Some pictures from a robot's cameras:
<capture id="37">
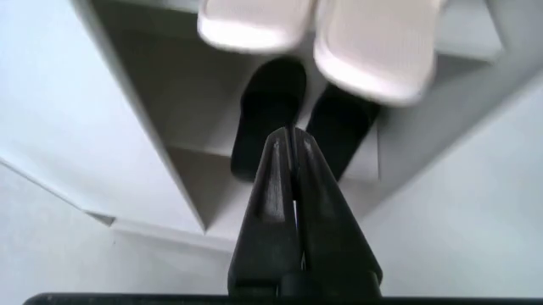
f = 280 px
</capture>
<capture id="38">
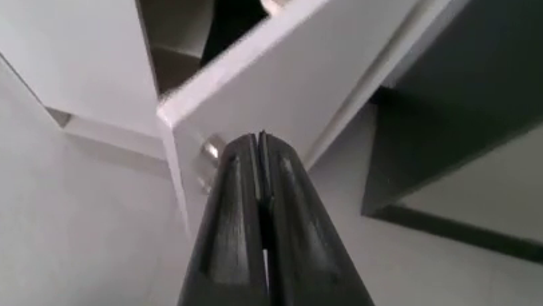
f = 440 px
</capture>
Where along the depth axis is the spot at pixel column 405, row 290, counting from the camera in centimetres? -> 108.2 cm
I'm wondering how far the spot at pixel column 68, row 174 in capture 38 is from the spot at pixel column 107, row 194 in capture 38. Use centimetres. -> 10.7 cm
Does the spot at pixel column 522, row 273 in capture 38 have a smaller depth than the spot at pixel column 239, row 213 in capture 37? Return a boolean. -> false
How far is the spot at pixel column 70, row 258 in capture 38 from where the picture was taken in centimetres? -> 98.3 cm
